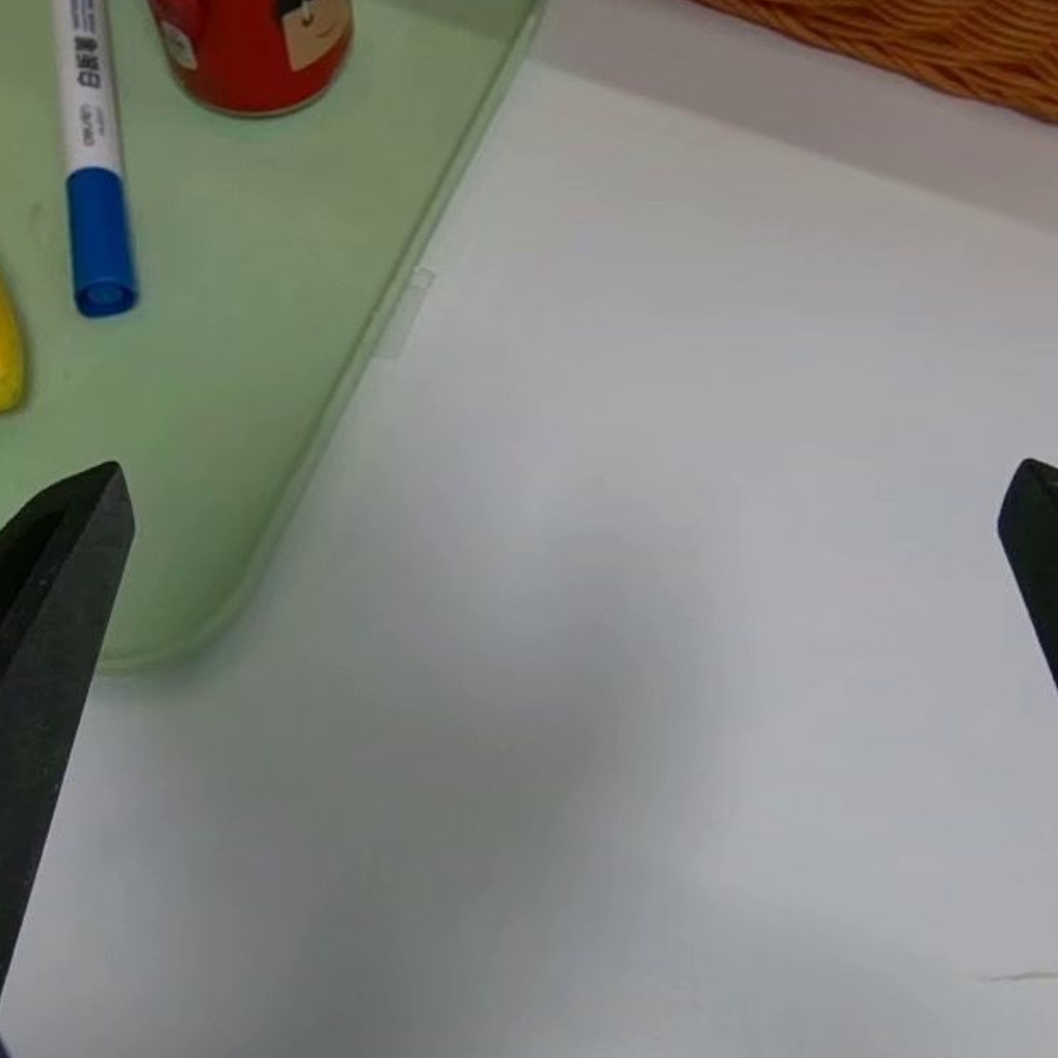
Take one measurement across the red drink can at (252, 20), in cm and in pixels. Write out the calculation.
True size ≈ 5.3 cm
Edges: (155, 20), (351, 20)
Apparent size = 351 - 155 = 196 px
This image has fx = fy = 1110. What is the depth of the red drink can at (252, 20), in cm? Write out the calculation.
Depth = focal length · true size / apparent size = 1110 · 5.3 / 196 = 30.0 cm
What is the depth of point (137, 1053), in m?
0.233
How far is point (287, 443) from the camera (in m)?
0.286
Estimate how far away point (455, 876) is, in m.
0.249
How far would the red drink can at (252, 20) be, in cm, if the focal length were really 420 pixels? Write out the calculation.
Depth = focal length · true size / apparent size = 420 · 5.3 / 196 = 11.4 cm
